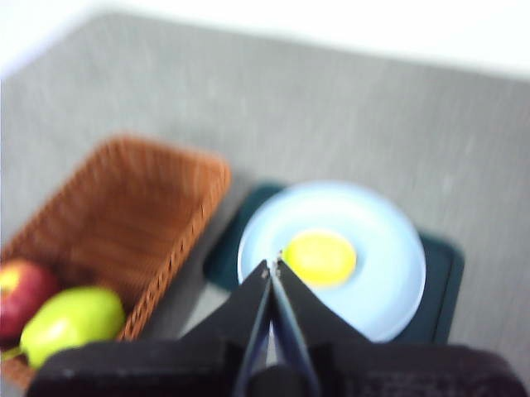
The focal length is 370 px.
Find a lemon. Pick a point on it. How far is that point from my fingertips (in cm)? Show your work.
Where the fingertips would meet: at (274, 286), depth ≈ 12.3 cm
Lemon: at (320, 257), depth ≈ 37.2 cm
Forward = object depth - fingertip depth = 37.2 - 12.3 = 24.9 cm
Right of the fingertips ≈ 4.8 cm
Down from the fingertips ≈ 3.1 cm
Straight-line distance = sqrt(forward^2 + right^2 + down^2) = sqrt(24.9^2 + 4.8^2 + 3.1^2) = 25.5 cm
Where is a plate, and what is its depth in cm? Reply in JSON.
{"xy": [389, 274], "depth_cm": 40.3}
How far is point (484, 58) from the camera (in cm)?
62.7
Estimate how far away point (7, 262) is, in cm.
38.8
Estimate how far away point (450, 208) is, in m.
0.464
